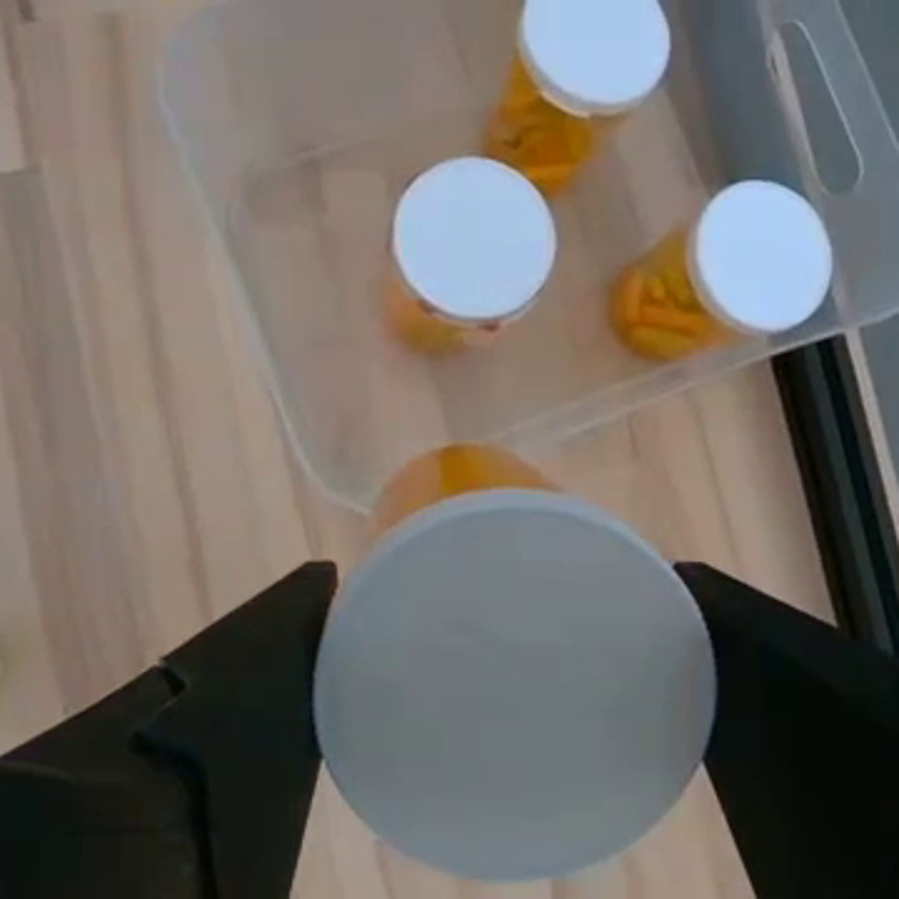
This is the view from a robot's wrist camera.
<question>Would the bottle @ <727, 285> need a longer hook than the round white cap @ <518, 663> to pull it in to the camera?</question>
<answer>yes</answer>
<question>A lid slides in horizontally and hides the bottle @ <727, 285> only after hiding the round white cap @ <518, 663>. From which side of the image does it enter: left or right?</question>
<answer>left</answer>
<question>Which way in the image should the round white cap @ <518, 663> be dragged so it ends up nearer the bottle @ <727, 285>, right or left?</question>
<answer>right</answer>
